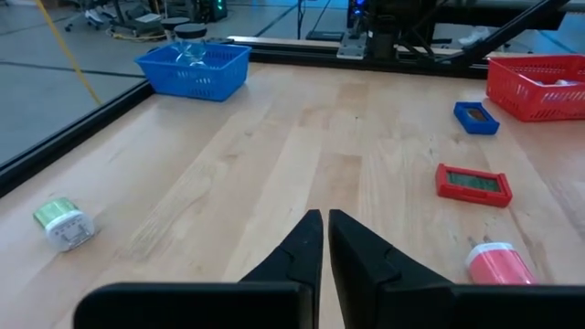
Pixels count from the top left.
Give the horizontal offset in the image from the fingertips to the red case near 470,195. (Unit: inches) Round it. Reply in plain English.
6 inches to the right to line up with the red case near 470,195.
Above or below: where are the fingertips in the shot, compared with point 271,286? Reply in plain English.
In the shot, the fingertips are above point 271,286.
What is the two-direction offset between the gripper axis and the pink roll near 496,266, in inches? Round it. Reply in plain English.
Translate 5 inches to the right and 3 inches down.
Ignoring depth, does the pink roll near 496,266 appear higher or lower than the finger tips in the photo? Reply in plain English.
The pink roll near 496,266 is lower in the photo.
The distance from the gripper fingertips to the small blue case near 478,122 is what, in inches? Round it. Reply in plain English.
Estimated at 14 inches.
